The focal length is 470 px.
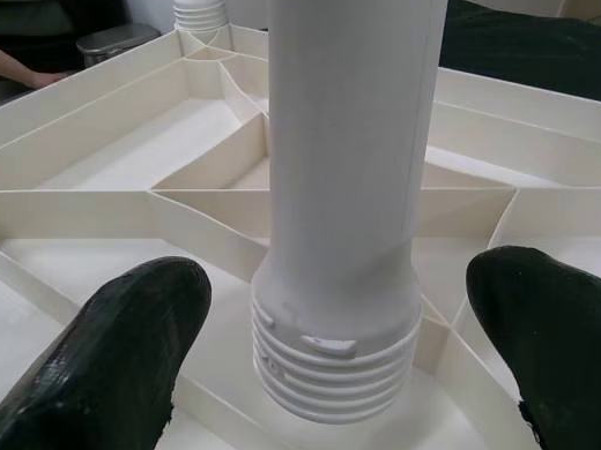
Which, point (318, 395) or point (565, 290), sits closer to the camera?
point (565, 290)

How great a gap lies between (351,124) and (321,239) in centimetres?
2.6

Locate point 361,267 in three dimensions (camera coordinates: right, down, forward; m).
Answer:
(0.013, 0.009, 0.101)

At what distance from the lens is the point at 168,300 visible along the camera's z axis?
3.23 inches

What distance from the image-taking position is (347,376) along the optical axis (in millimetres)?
110

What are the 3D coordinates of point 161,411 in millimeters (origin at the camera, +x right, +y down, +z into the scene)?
(-24, 32, 80)

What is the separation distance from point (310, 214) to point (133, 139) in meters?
0.248

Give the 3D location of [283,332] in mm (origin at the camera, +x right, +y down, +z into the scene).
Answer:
(-4, 26, 111)

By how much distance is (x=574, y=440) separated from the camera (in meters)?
0.071

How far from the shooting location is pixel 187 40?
353mm

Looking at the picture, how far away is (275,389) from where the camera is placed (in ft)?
0.389

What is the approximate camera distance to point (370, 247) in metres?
0.098

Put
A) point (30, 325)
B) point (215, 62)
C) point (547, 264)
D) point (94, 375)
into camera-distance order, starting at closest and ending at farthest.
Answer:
point (94, 375)
point (547, 264)
point (30, 325)
point (215, 62)

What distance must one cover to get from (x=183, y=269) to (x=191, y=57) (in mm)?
294

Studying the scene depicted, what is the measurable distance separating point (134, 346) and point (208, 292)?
0.034m

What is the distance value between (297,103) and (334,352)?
0.056 m

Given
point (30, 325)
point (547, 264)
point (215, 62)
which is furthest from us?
point (215, 62)

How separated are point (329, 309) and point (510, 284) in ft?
0.126

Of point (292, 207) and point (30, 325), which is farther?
point (30, 325)

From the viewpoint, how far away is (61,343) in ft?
0.217

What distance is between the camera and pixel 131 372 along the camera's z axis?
0.066 m

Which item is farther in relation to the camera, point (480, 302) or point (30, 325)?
point (30, 325)

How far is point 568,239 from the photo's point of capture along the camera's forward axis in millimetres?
210
